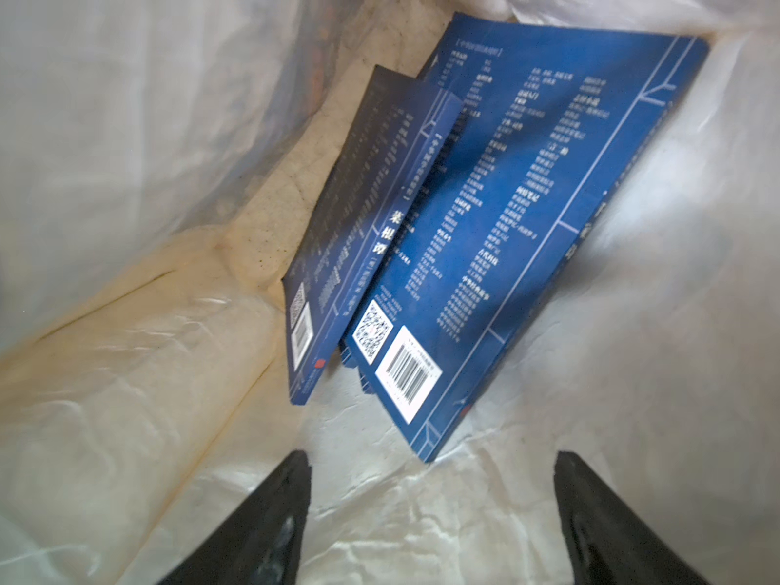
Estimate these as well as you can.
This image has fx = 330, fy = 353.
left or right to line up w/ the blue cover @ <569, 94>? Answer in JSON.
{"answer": "right"}

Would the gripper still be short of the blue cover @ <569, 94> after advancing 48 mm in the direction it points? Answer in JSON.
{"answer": true}

